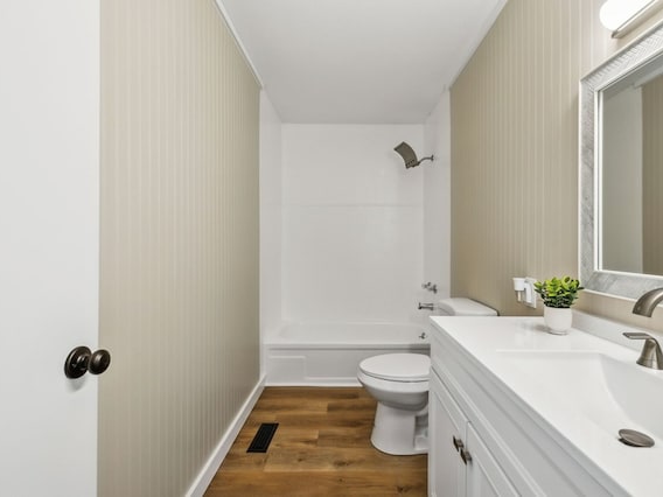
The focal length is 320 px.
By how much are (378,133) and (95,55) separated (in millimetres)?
2836

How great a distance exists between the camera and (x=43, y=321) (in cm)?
64

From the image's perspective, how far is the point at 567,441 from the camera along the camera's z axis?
48 centimetres

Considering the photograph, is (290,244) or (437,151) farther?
(290,244)

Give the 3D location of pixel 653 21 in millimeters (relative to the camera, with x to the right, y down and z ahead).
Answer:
(888, -626, 848)

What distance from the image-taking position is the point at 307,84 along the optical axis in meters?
2.53

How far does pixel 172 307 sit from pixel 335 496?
3.69 ft

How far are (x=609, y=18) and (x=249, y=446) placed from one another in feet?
7.96

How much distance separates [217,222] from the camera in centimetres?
173

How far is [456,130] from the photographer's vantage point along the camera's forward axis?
2311mm

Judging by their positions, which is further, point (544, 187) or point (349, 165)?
point (349, 165)

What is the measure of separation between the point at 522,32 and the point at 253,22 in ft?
4.58

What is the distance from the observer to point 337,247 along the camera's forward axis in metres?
3.34

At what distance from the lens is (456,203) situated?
2.31 m

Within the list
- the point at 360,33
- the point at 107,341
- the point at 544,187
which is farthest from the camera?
the point at 360,33

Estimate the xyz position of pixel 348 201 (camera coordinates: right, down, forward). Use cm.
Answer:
(18, -49, 333)

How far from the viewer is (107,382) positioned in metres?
0.94

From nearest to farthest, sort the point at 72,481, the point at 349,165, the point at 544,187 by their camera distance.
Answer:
1. the point at 72,481
2. the point at 544,187
3. the point at 349,165

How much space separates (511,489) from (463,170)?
1.92 meters

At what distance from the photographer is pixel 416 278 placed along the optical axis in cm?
329

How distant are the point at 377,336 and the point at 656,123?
2.49 meters

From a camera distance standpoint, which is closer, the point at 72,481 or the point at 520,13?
the point at 72,481

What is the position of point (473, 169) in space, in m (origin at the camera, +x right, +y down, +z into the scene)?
(0.91, -0.50, 2.02)
